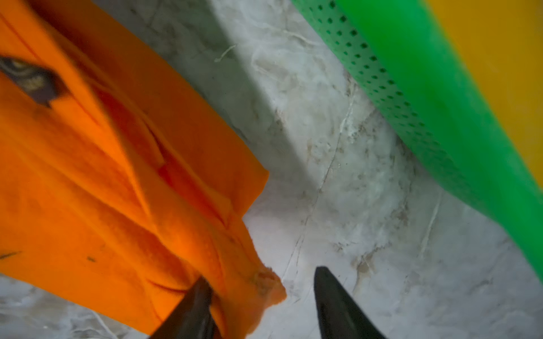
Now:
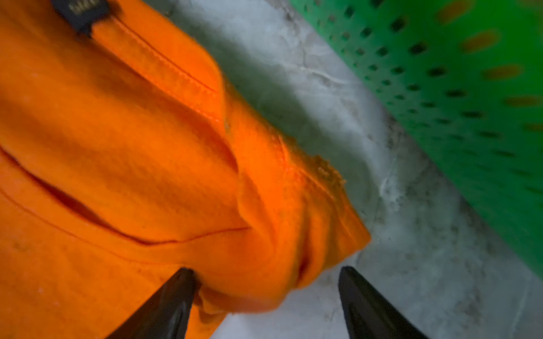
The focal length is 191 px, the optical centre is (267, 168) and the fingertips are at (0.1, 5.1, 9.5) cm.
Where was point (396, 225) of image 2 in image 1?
[352, 153]
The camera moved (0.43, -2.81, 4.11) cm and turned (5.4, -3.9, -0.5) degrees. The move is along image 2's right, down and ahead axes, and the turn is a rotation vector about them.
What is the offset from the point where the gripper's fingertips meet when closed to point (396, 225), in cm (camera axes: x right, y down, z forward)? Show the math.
Same point in image 1: (352, 153)
Lens distortion: small, but non-square pixels can throw off triangulation
Estimated depth ≈ 11.5 cm
Right of the camera ≈ 7.8 cm
Down from the camera ≈ 3.2 cm
Offset = (right, down, depth) − fingertips = (7.8, 3.2, 11.5) − (0.1, 5.1, 9.5) = (7.7, -1.9, 2.0) cm
Would the fingertips close on that exact spot? no
